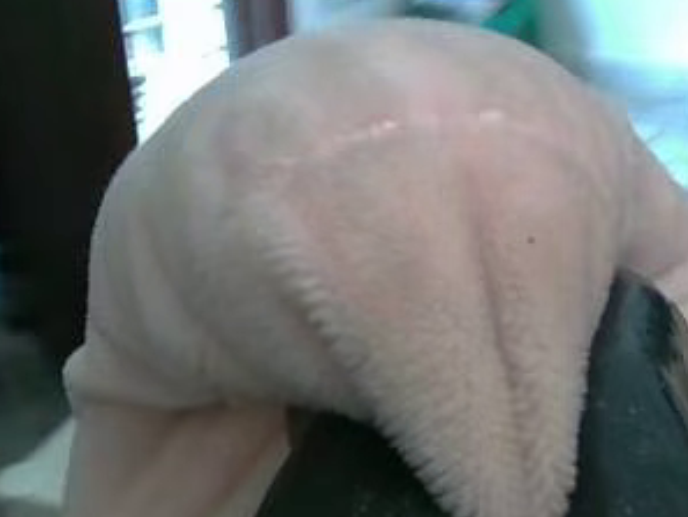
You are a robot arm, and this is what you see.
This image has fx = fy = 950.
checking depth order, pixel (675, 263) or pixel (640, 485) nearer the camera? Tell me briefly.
Out of pixel (675, 263) and pixel (640, 485), closest to the camera is pixel (640, 485).

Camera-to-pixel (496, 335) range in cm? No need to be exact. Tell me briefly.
The depth of pixel (496, 335) is 6 cm.

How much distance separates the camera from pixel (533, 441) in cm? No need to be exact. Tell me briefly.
Pixel (533, 441) sits 6 cm from the camera.

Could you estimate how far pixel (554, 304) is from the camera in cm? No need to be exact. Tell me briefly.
Pixel (554, 304) appears at a camera distance of 7 cm.

